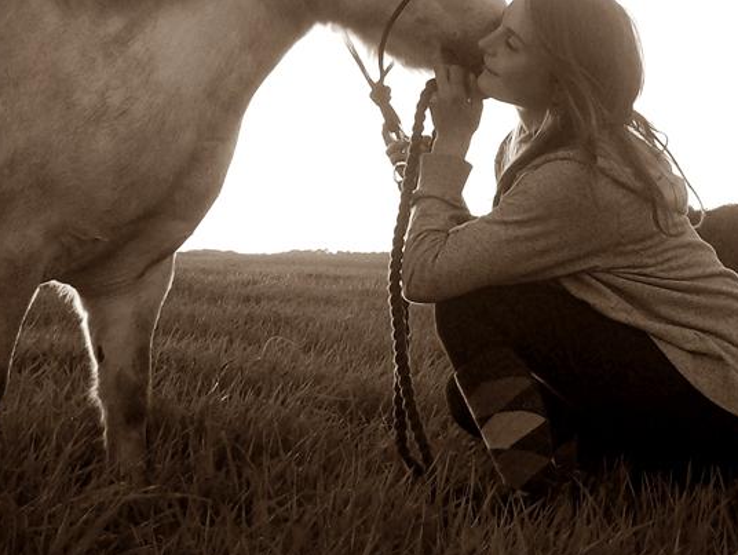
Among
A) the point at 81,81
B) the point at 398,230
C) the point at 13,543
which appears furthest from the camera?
the point at 398,230

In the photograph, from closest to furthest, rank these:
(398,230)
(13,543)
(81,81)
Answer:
(13,543), (81,81), (398,230)

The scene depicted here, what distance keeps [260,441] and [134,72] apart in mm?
1372

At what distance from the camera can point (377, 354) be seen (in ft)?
16.7

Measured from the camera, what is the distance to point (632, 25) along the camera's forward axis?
2652 millimetres

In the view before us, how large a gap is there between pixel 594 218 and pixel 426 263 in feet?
1.78

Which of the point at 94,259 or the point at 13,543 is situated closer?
the point at 13,543

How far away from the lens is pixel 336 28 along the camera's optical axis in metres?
2.75

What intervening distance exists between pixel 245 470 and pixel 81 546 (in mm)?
815

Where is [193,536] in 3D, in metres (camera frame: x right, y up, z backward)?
(-0.42, -0.62, -2.14)

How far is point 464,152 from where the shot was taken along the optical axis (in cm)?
282

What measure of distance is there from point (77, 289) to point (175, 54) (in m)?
0.92

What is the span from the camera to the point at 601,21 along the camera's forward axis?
252 cm

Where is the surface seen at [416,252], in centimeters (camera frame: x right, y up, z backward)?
(16, 9, -269)

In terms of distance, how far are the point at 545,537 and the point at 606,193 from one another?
102 cm

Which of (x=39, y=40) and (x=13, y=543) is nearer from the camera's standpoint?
(x=13, y=543)

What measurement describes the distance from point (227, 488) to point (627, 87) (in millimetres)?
1719

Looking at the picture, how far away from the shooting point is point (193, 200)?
258 centimetres

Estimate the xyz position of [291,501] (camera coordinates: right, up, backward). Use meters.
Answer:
(-0.20, -0.57, -2.28)

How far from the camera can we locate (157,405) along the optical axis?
3.38 metres

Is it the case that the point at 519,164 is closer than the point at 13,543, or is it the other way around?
the point at 13,543

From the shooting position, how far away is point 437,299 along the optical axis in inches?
107

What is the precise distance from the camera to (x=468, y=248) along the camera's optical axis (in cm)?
257
